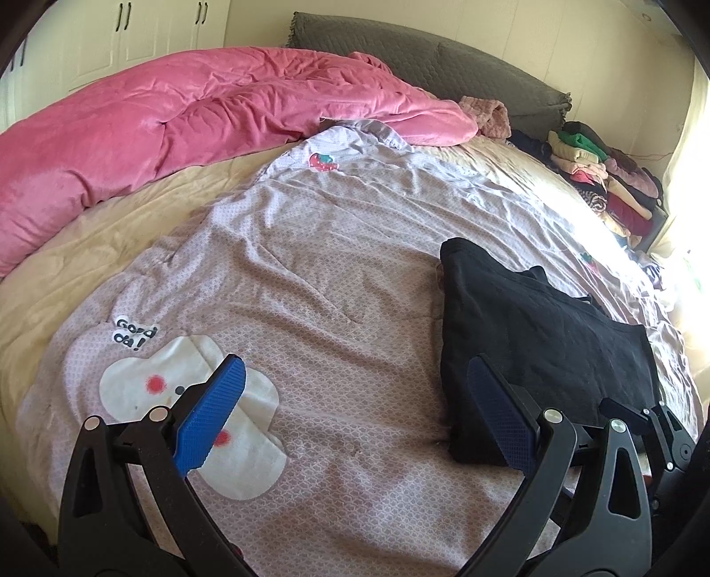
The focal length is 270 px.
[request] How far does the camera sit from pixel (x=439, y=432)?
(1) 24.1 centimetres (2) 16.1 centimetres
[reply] 2
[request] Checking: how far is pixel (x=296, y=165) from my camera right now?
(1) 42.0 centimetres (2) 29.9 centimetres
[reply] 1
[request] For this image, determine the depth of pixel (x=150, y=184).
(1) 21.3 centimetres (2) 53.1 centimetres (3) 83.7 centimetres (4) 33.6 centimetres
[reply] 4
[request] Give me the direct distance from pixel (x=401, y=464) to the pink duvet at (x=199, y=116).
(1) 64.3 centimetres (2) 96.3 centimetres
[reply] 1
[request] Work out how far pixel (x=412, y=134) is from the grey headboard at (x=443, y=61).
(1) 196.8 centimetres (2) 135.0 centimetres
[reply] 2
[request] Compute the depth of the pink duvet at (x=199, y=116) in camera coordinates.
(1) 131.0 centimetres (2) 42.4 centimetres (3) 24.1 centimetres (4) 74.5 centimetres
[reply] 2
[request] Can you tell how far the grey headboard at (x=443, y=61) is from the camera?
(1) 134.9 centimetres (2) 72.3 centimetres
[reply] 1
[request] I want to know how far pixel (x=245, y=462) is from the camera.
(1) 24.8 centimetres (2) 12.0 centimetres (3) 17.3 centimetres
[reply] 2
